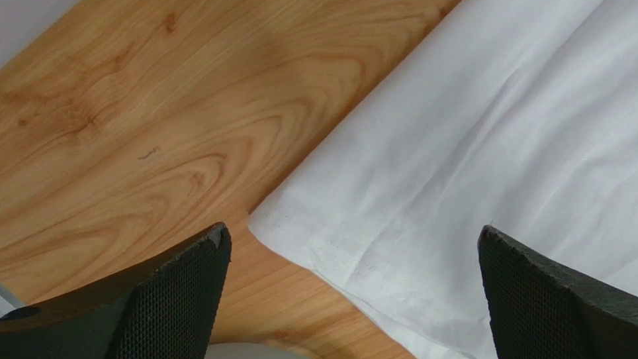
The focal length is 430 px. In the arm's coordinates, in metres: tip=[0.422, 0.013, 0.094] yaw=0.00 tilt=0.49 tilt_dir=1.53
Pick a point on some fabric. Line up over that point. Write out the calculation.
Fabric: pixel (564, 124)
Going straight down, the gripper lands at: (350, 157)
Error right in the image ≈ 0.112 m
Error up in the image ≈ 0.018 m
Image right, in the arm's axes = (cos(yaw), sin(yaw)) = (cos(0.00), sin(0.00)) = (1.000, 0.000)
Image up, in the arm's axes = (-sin(yaw), cos(yaw)) = (0.000, 1.000)
Move = error right * image right + error up * image up = 0.112 * (1.000, 0.000) + 0.018 * (0.000, 1.000) = (0.112, 0.018) m
Target = tip + move = (0.422, 0.013) + (0.112, 0.018) = (0.534, 0.031) m
Length of the move = sqrt(0.112^2 + 0.018^2) = 0.113 m
Already lined up (within 0.02 m)? 0.113 >= 0.02, so no
